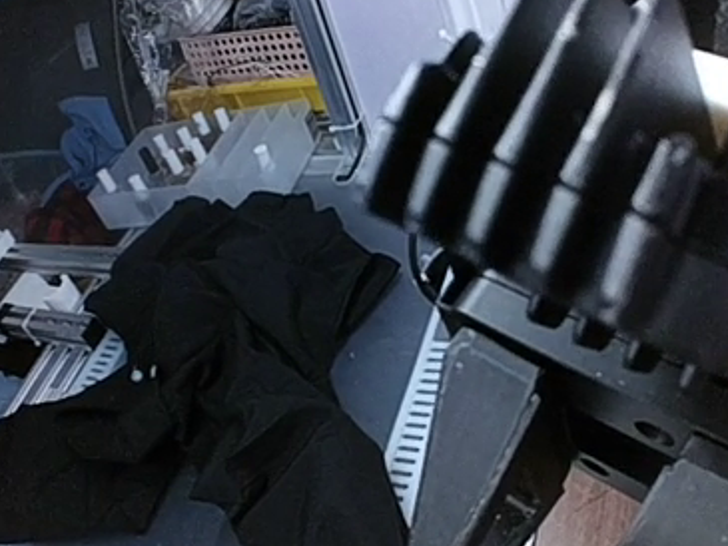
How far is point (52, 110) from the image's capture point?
131.1cm

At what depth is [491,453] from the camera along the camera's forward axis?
0.113m

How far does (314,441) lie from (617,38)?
17.89 inches

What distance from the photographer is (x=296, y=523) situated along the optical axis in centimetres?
44.7

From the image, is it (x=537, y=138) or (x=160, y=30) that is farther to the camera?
(x=160, y=30)

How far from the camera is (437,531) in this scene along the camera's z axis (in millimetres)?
114

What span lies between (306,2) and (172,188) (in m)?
0.278

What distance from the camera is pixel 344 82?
0.771 metres

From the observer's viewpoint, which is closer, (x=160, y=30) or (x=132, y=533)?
(x=132, y=533)

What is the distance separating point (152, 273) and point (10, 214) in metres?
0.828

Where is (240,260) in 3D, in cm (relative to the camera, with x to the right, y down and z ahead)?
(-12.0, -1.2, 65.3)

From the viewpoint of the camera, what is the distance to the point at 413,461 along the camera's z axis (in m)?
0.513

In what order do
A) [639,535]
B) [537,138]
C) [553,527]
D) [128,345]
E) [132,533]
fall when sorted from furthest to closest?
[128,345]
[132,533]
[553,527]
[639,535]
[537,138]

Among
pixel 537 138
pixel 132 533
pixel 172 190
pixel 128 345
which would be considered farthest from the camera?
pixel 172 190

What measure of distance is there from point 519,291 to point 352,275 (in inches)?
20.11

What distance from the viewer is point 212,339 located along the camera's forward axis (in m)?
0.608

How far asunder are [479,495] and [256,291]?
0.523 m

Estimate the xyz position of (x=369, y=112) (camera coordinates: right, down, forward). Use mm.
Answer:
(6, -191, 795)

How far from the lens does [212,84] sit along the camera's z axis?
0.943m

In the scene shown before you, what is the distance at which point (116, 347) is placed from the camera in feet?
2.343

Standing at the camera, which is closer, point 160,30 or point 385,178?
point 385,178

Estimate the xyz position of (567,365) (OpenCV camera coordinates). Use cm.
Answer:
(3.5, 1.6, 11.2)

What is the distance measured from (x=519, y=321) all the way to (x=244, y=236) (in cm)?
59.6
